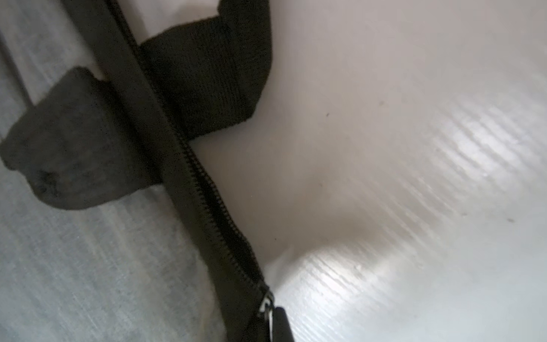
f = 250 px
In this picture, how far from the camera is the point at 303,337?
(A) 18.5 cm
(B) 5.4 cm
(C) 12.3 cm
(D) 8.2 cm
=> C
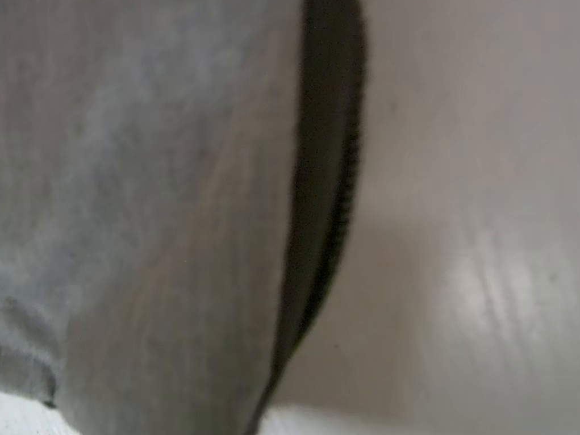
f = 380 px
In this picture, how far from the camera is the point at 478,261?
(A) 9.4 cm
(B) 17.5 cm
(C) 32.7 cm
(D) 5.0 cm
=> A
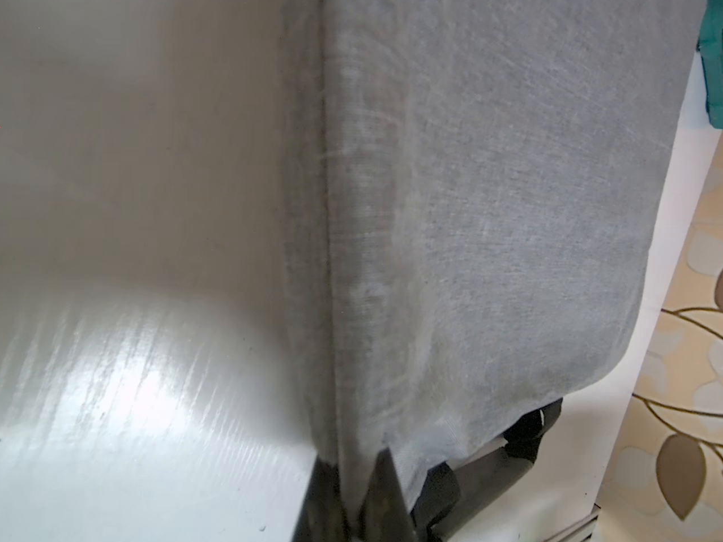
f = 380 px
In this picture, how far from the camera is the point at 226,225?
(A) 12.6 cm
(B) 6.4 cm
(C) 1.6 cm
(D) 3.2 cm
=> A
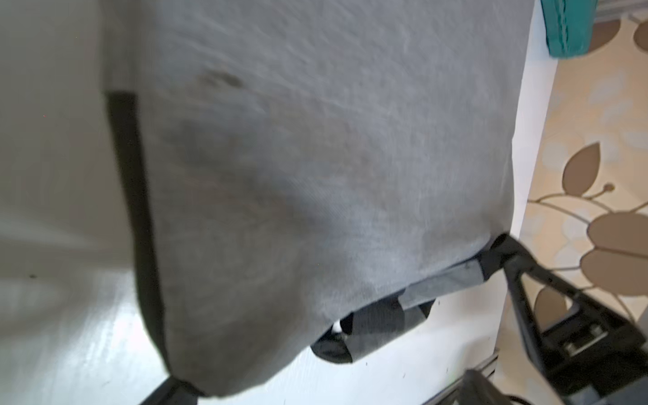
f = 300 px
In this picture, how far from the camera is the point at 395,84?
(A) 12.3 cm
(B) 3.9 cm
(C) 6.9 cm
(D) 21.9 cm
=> A
